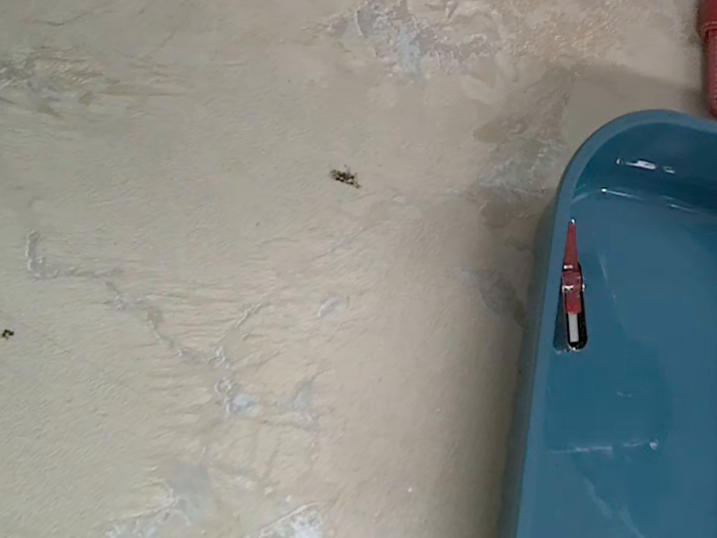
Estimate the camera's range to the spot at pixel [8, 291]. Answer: 29.2 cm
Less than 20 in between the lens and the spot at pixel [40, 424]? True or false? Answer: true
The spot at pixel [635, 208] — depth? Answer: 30.4 cm
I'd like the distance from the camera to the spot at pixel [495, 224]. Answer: 30.3 cm
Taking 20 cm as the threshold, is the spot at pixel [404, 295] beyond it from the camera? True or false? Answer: true
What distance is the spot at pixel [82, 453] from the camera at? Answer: 28.5 cm
